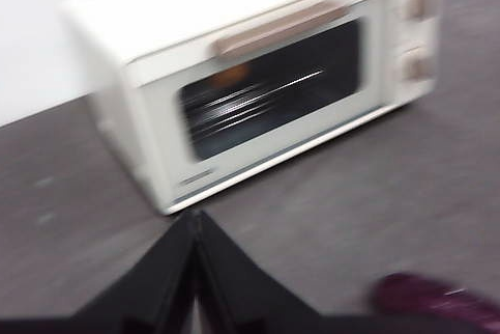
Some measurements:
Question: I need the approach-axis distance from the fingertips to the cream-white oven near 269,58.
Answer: 34 centimetres

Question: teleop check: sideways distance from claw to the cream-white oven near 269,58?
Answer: right: 7 centimetres

